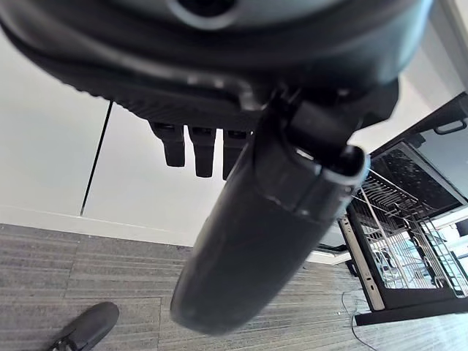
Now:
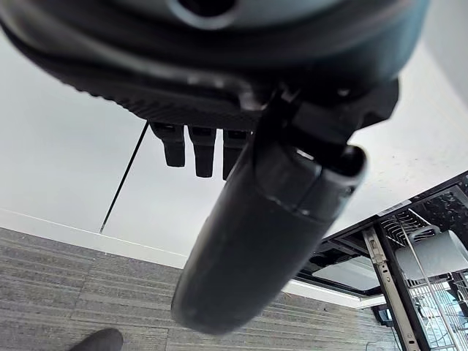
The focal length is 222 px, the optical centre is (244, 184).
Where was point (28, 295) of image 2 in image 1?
[19, 280]
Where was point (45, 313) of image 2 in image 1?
[38, 295]
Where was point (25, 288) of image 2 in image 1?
[14, 274]
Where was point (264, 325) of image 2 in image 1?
hidden
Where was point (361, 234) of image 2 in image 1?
hidden
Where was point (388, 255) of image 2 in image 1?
[349, 210]
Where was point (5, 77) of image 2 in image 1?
out of view
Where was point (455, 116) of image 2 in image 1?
hidden
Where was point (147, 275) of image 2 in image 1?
[134, 252]
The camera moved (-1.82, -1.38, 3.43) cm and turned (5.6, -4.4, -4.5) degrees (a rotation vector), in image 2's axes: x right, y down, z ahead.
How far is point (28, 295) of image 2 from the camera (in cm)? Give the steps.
Same point in image 1: (19, 280)
Lens distortion: small
With the camera's turn undone = (19, 280) rotated by (-5.6, 4.4, 4.5) degrees = (35, 282)
Shift in y = 282 - 295 = -13 px
Pixels from centre = 282 - 184 = 98 px
Depth = (focal length * move down - pixels from centre * move ahead) / shift = (222 * (-1.38) - 98 * 3.43) / (-13) = (-306.36 - 336.14) / (-13) = -642.5 / (-13) = 49.4 cm
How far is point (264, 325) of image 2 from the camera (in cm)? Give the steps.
Same point in image 1: hidden, so can't triangulate
Depth by eye ≈ 76.7 cm
